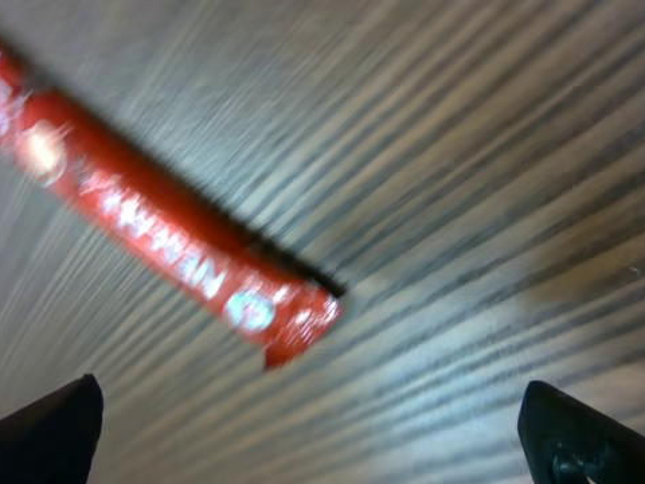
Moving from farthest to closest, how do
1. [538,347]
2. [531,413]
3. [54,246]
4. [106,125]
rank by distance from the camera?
[54,246]
[106,125]
[538,347]
[531,413]

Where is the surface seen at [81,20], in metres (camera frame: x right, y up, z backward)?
(-0.071, 0.065, -0.125)

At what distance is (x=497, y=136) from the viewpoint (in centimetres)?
9.9

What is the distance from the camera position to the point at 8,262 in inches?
7.28

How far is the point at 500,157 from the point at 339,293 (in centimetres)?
5.8

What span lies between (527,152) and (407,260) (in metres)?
0.039

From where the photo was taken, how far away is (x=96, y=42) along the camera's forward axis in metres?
0.126

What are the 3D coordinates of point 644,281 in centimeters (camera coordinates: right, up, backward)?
(7.3, -0.9, -10.0)

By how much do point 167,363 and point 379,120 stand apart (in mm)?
127

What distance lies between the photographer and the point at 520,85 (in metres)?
0.094

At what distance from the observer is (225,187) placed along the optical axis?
13.0 cm

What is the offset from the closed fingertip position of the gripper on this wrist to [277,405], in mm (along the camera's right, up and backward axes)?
(-14, -25, -65)

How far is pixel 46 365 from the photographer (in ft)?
0.677

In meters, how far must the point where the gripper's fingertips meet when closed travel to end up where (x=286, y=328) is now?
0.037

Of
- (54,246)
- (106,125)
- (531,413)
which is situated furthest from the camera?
(54,246)

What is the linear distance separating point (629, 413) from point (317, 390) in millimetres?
89

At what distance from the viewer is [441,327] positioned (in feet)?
0.404

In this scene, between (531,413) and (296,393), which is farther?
(296,393)

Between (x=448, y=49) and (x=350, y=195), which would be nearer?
(x=448, y=49)

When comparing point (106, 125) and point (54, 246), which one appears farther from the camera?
point (54, 246)

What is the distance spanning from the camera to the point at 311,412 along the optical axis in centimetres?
15.4

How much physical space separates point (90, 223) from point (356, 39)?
0.379 feet

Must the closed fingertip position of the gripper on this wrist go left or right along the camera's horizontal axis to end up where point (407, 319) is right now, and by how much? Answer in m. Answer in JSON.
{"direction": "right", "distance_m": 0.027}

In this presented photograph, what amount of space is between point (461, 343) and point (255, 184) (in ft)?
0.241

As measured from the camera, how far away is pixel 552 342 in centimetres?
11.4

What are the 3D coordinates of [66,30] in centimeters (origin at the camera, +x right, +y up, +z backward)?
(-7.7, 6.4, -12.8)

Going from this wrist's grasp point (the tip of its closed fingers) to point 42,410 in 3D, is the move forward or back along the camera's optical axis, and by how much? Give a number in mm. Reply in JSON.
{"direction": "back", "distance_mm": 20}
